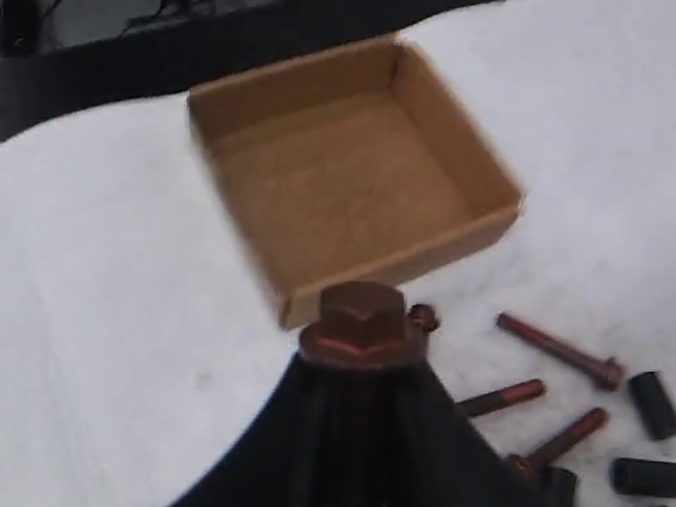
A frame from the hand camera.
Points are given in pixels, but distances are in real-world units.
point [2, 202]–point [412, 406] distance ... 373 millimeters.
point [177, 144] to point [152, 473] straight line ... 210 millimeters.
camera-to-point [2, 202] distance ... 403 millimeters.
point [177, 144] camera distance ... 447 millimeters.
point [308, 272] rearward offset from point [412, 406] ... 311 millimeters.
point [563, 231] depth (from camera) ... 459 millimeters.
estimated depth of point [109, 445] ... 335 millimeters.
